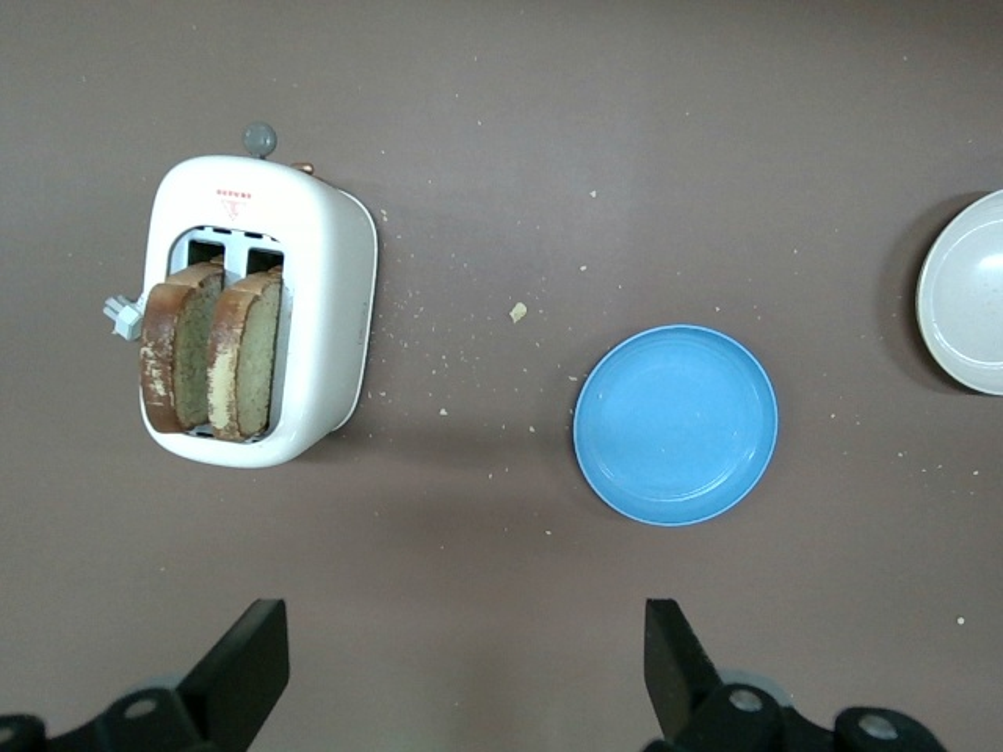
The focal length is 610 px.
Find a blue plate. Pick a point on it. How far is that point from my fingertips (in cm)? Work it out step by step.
Where the fingertips would meet: at (468, 612), depth ≈ 16.4 cm
Blue plate: at (677, 408), depth ≈ 59.9 cm
Ahead = object depth − fingertip depth = 59.9 − 16.4 = 43.5 cm
Right of the fingertips ≈ 17.9 cm
Down from the fingertips ≈ -3.7 cm
Distance = √(ahead² + right² + down²) = √(43.5² + 17.9² + (-3.7)²) = 47.2 cm
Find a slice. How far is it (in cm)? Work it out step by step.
Pixel: (182, 301)
Opposite edges: (167, 431), (186, 269)
Size in the image = √((186 − 167)² + (431 − 269)²) = 163 px
Real size ≈ 10.5 cm
Depth = focal length × real size / size in the image = 610 × 10.5 / 163 = 39.3 cm
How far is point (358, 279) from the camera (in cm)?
50.5
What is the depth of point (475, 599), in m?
0.63
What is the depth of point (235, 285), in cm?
37.7
